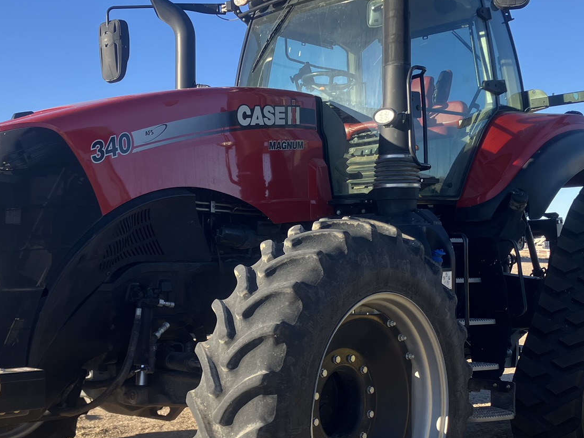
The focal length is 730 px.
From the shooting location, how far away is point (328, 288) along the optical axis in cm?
271

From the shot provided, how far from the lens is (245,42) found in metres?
4.96

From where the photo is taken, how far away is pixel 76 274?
120 inches

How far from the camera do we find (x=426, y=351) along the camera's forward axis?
3.29 metres

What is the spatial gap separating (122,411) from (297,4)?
2674 mm

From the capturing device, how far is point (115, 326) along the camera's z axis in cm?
323

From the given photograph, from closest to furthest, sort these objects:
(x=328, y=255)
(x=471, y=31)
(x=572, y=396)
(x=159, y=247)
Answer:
1. (x=328, y=255)
2. (x=159, y=247)
3. (x=572, y=396)
4. (x=471, y=31)

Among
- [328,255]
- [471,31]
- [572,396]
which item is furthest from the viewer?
[471,31]

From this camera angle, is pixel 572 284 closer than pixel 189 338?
No

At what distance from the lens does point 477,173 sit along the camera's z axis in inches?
183

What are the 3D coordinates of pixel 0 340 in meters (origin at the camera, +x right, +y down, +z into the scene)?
(-1.18, 0.49, 2.90)

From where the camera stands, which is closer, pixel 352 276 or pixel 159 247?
pixel 352 276

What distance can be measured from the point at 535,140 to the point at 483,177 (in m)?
0.44

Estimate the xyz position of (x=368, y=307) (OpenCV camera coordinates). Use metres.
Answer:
(0.33, 0.38, 3.14)

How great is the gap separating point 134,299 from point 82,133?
764mm

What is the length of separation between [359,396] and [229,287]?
88cm

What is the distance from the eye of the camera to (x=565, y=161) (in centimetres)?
484

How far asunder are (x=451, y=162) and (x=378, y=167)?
1.02 m

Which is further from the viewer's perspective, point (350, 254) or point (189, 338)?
point (189, 338)

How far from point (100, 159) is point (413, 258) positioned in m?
1.43

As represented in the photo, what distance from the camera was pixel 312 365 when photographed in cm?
262

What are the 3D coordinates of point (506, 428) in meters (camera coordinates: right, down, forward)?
(1.57, 1.54, 5.33)

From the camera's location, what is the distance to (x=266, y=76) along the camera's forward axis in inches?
188
